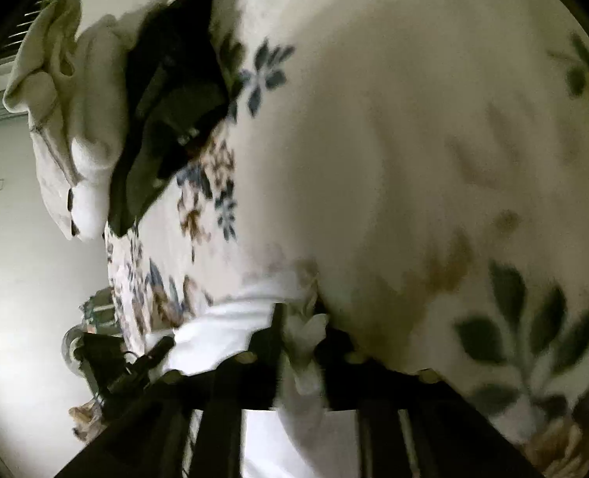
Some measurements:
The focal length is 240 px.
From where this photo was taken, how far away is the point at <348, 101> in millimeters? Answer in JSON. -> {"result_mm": 106}
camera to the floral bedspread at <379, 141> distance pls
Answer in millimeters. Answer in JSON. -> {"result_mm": 99}
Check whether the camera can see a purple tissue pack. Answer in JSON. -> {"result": false}
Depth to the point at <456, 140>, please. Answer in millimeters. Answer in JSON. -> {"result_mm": 75}
